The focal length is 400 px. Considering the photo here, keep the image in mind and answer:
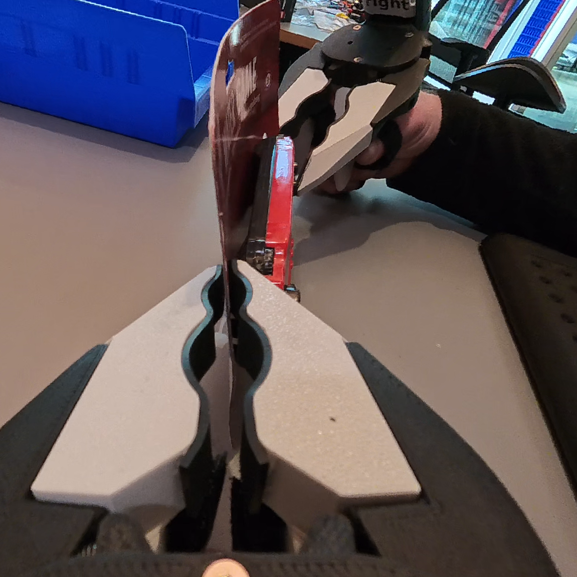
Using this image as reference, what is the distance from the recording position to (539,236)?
1.285ft

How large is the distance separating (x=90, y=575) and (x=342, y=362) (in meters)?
0.06

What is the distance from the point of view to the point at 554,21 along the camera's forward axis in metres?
3.76

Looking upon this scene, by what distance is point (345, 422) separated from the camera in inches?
3.02

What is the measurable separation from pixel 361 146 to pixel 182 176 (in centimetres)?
16.0

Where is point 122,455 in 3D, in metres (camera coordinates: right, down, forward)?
(-0.029, 0.029, 0.064)

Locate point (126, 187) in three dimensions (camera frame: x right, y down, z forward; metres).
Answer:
(-0.135, -0.082, 0.318)

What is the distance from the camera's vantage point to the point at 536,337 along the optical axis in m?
0.29

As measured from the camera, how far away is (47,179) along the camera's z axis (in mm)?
296

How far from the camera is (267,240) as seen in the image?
159mm

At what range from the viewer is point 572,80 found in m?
4.17

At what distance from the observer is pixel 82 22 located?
31.1cm

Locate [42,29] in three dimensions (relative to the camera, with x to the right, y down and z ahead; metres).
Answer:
(-0.204, -0.213, 0.316)

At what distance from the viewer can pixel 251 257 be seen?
154mm
